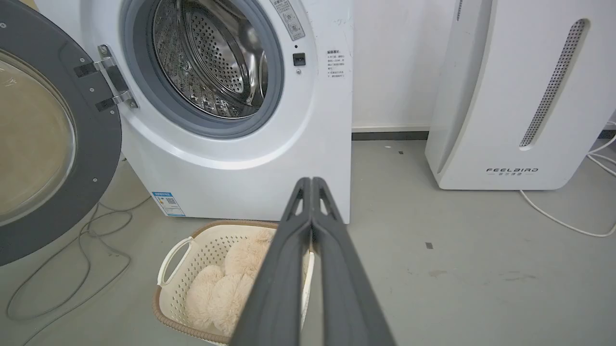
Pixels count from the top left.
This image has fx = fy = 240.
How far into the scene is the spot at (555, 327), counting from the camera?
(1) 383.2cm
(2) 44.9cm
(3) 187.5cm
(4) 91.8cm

(2) 44.9cm

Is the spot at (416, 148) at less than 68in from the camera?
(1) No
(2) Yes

(2) Yes

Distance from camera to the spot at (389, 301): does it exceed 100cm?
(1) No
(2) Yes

(1) No

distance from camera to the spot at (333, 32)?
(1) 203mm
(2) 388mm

(2) 388mm

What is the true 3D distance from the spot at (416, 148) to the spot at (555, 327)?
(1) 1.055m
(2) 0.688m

(2) 0.688m

